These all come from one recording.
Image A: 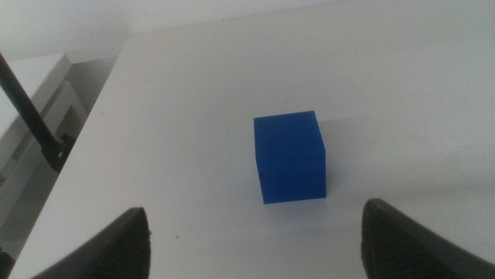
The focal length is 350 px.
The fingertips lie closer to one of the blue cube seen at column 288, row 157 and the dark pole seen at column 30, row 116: the blue cube.
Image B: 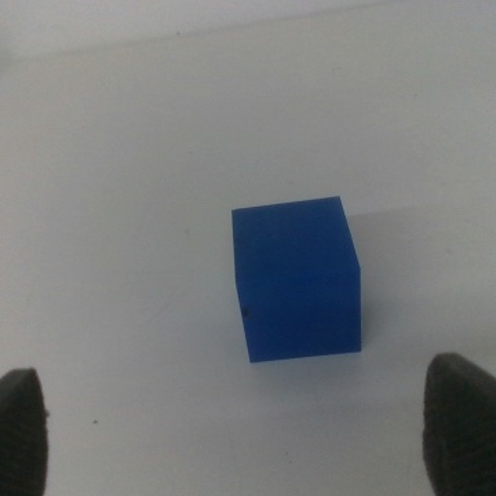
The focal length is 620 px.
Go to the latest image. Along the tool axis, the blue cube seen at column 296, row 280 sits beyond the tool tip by 11.2 cm.
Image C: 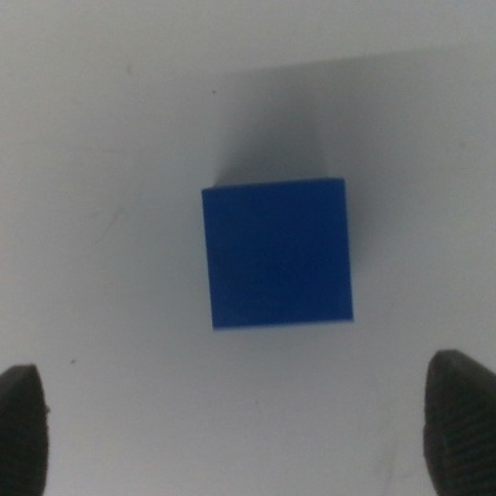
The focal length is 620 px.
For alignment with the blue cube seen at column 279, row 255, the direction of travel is right.
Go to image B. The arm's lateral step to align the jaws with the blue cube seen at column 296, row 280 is 2.5 cm right.
